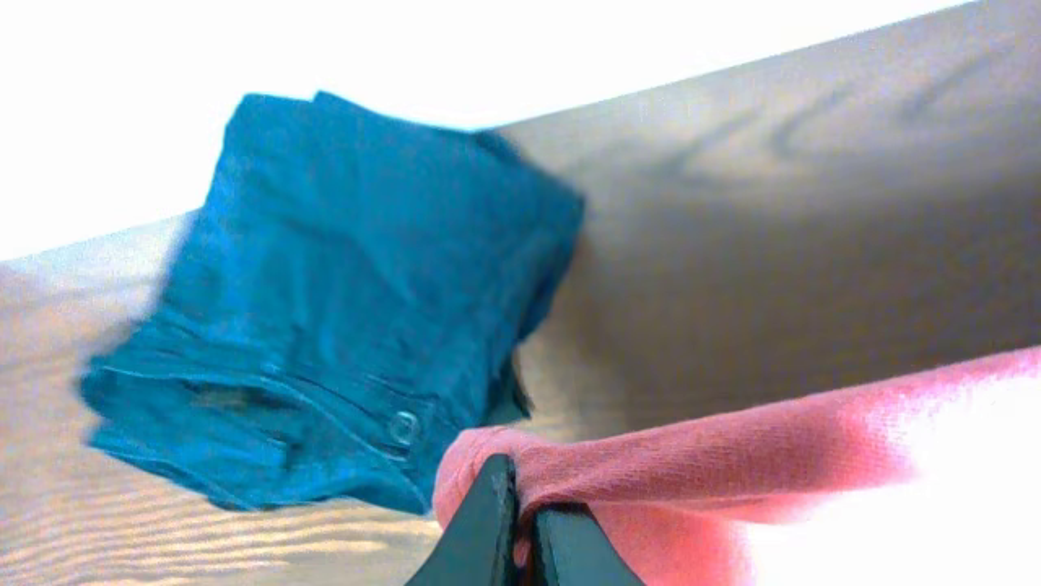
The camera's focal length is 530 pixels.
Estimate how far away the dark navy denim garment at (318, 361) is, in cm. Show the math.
Physical size ≈ 26.6 cm
Endpoints: (249, 509), (428, 129)
Size in the image = sqrt((428 - 249)^2 + (509 - 129)^2) = 420 px
Depth = focal length * physical size / size in the image = 530 * 26.6 / 420 = 33.6 cm
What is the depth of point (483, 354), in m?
0.310
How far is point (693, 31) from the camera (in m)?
0.441
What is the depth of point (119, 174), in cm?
48.6
